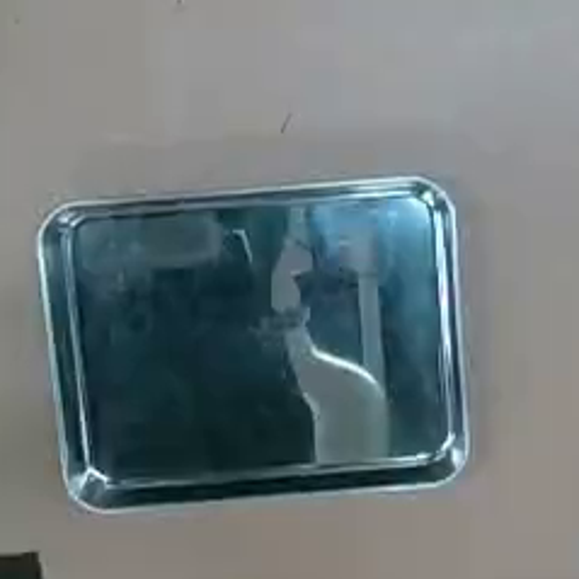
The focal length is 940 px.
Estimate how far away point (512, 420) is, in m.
0.63
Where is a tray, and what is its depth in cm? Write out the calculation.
Pixel: (255, 340)
Edges: (50, 359), (460, 328)
Size in pixels = √((460 - 50)² + (359 - 328)²) = 411 px
Actual size ≈ 27.0 cm
Distance = focal length · actual size / size in pixels = 940 · 27.0 / 411 = 61.8 cm
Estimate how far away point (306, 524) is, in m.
0.64
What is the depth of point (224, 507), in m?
0.63
